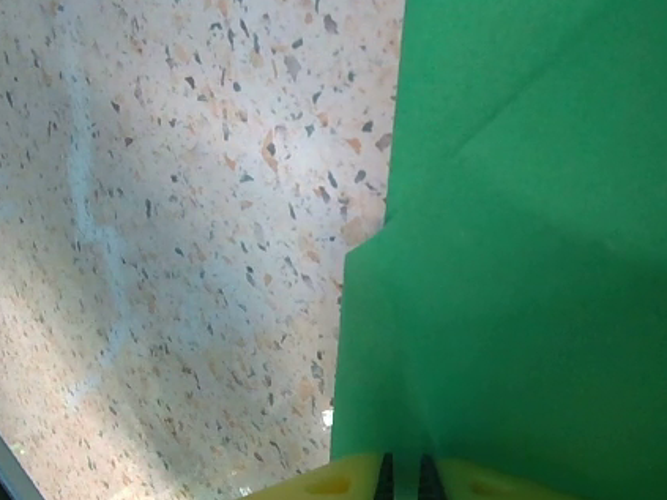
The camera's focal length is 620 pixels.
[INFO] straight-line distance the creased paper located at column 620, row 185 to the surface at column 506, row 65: 1.7 cm
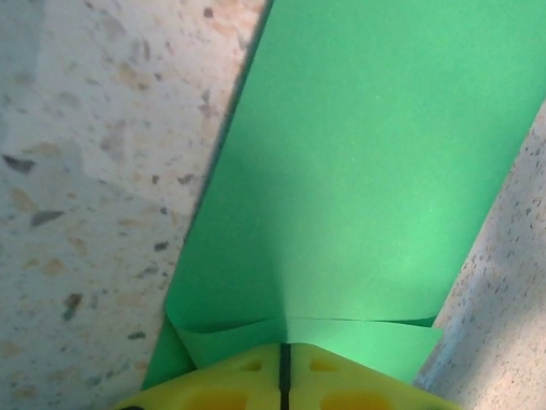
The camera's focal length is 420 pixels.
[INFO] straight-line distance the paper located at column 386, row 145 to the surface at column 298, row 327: 4.5 cm
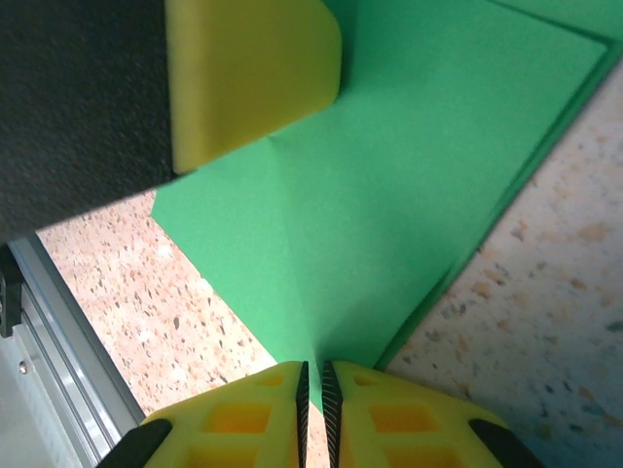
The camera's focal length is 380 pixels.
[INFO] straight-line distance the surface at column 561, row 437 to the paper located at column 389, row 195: 5.1 cm
